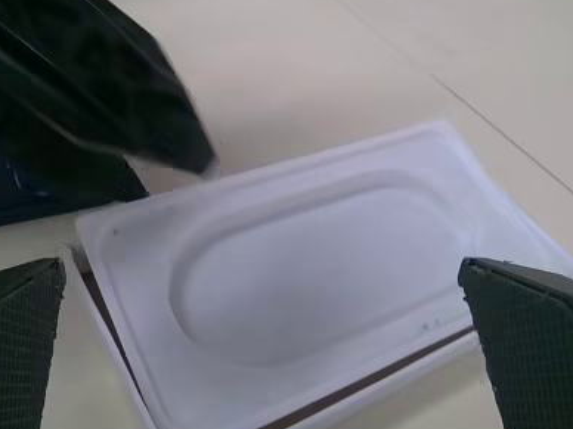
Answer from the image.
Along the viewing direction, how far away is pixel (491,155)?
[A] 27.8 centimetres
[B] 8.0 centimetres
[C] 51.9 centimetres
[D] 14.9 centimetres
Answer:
A
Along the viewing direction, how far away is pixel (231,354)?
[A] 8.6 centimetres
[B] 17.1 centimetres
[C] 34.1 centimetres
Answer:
B
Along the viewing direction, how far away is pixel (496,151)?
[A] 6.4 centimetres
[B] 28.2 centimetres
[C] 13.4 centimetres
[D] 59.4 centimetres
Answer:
B
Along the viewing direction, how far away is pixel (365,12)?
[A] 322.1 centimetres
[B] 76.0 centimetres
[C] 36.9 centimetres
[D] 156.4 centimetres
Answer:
C
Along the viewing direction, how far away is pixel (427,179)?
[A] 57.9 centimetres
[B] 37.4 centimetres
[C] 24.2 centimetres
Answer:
C
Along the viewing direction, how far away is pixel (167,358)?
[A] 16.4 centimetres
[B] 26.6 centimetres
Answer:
A
